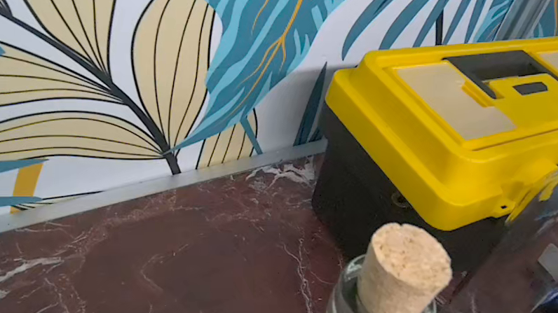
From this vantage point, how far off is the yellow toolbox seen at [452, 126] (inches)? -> about 14.7in
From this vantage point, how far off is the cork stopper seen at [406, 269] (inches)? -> about 4.8in
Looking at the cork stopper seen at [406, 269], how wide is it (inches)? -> about 1.1in
